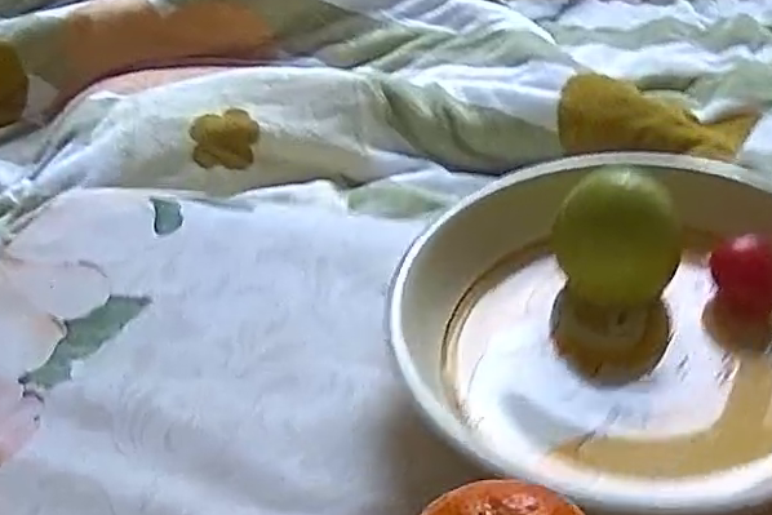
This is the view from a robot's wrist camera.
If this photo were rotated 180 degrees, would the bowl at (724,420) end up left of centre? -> Yes
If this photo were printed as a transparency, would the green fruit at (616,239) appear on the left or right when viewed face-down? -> Left
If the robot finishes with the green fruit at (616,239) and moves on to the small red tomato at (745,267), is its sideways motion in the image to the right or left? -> Right
